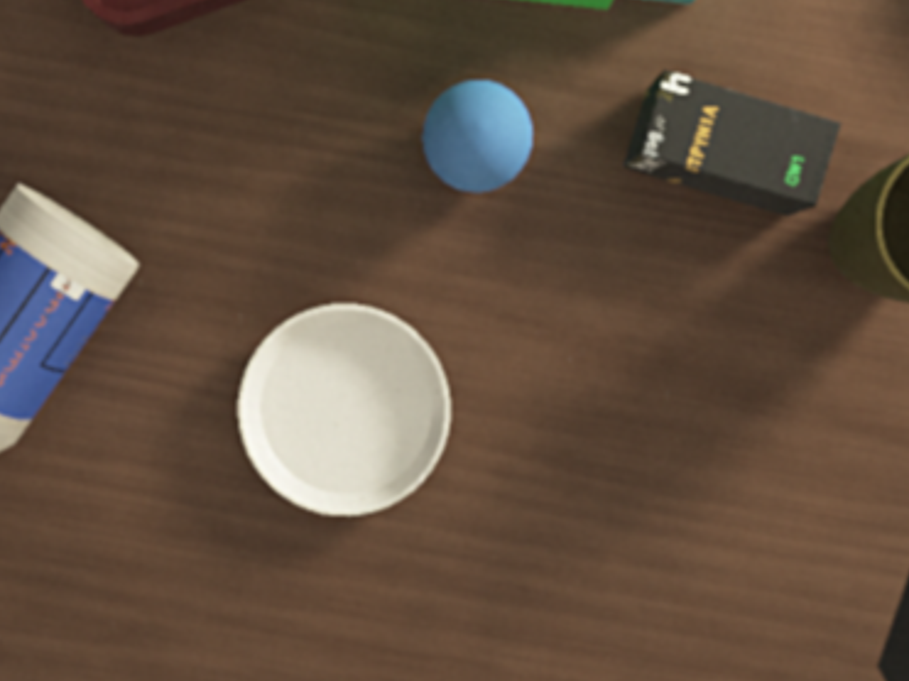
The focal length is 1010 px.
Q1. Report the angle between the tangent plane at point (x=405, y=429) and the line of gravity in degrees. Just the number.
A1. 90

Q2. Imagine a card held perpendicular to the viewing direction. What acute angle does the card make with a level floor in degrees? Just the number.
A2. 2

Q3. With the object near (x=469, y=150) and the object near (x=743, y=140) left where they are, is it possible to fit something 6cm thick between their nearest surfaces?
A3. No

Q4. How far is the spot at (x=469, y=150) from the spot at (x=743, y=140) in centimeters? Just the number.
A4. 10

